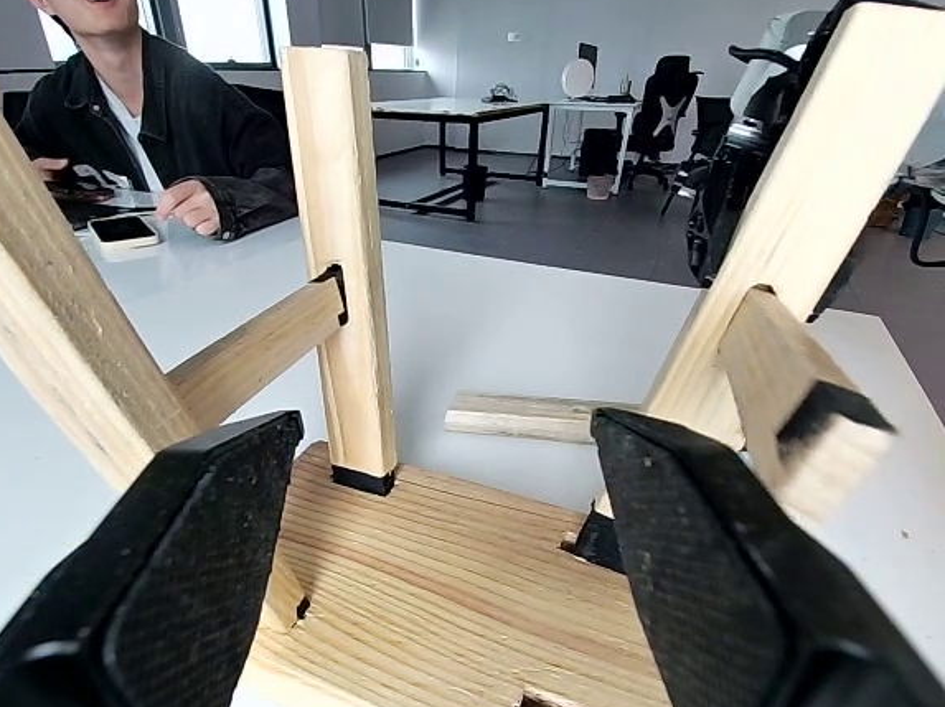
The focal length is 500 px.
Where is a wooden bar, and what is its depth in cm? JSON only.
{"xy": [327, 81], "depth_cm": 19.9}
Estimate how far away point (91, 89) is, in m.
0.906
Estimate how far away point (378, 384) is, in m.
0.258
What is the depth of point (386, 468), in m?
0.284
